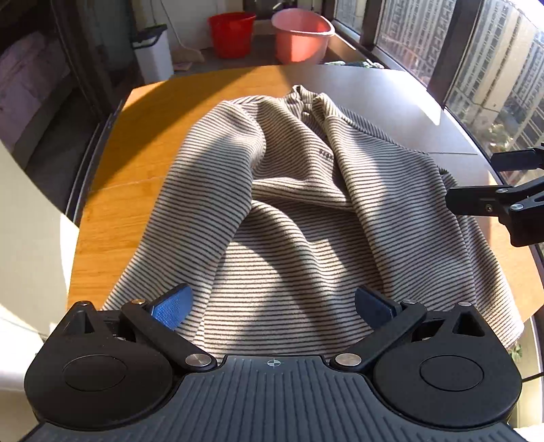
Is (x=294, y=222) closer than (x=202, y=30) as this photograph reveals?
Yes

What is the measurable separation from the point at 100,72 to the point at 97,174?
113.5 cm

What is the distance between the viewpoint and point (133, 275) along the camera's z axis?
6.58 inches

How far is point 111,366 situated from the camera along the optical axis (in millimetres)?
50

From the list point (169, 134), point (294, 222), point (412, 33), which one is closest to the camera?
point (294, 222)

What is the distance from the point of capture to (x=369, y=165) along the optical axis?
232 millimetres

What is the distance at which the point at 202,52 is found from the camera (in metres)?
1.540

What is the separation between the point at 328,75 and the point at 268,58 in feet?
4.615

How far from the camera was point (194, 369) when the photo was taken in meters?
0.058

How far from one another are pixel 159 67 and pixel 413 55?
1.447 metres

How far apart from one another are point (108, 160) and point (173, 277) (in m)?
0.223

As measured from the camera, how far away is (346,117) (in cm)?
26.8

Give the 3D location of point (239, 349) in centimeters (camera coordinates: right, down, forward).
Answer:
(-2.9, 9.4, 17.7)

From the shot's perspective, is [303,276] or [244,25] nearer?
[303,276]

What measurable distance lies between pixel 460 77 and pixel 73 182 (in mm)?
1707

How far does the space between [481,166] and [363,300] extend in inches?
14.27

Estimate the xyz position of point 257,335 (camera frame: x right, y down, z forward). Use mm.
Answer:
(-15, 84, 182)

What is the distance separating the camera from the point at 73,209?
2.480 feet

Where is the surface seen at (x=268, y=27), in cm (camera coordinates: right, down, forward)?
(-7.5, -159.8, 158.5)

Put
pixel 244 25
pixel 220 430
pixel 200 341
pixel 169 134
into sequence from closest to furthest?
pixel 220 430
pixel 200 341
pixel 169 134
pixel 244 25

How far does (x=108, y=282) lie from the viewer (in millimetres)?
199

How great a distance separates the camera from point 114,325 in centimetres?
7.6

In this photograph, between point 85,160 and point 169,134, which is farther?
point 85,160
